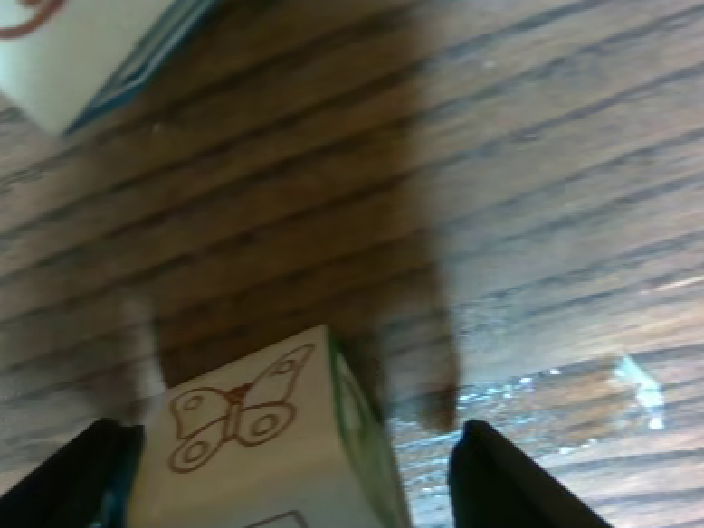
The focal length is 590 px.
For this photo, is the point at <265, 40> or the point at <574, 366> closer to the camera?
the point at <265, 40>
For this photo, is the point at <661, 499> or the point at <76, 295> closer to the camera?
the point at <76, 295>
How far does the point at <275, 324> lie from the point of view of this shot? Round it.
9 cm
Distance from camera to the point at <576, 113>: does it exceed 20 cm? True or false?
false
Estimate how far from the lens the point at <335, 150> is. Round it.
8 cm
